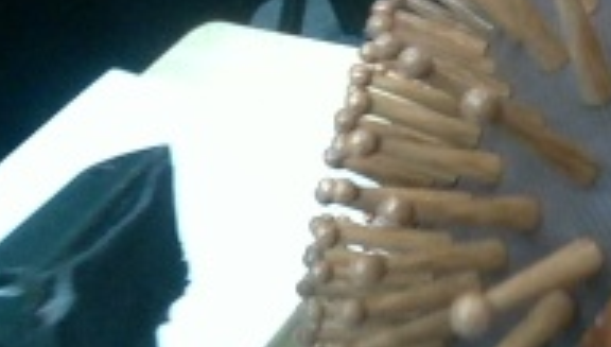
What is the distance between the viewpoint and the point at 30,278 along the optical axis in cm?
7.0

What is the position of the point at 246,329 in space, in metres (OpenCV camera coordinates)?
(-0.027, 0.075, 0.341)

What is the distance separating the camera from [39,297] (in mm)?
69

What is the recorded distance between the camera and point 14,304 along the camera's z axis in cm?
6.8

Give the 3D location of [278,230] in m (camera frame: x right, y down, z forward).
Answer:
(-0.013, 0.031, 0.379)

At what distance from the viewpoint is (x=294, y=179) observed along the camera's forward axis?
0.40 m

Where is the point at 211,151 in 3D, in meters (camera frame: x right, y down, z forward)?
(-0.059, -0.015, 0.453)

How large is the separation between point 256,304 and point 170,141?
16.8cm

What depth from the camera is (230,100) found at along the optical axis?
1.592 ft

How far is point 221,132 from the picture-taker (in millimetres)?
463

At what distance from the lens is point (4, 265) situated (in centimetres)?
7.2

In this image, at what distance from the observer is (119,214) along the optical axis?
8.2 centimetres

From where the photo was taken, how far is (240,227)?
0.39 meters
